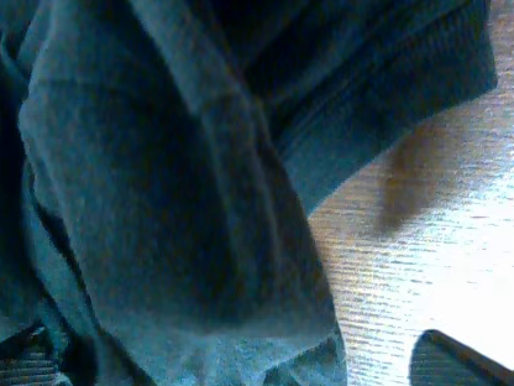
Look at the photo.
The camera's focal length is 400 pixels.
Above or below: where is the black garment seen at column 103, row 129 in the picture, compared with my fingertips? above
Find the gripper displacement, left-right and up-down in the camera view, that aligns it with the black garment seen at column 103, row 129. left: 0.8 in, up: 2.1 in
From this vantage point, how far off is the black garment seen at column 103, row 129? roughly 2.6 in
